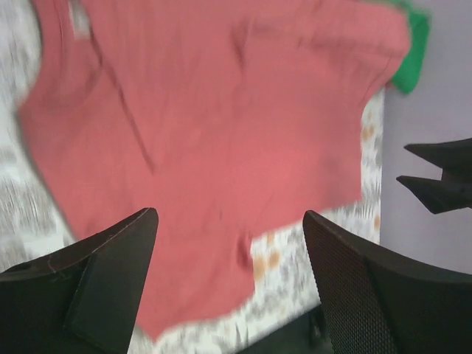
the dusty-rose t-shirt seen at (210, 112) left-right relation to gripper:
left
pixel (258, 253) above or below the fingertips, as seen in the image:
below
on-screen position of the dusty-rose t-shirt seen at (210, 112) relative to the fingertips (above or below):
above
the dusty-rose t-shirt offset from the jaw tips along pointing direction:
22 centimetres
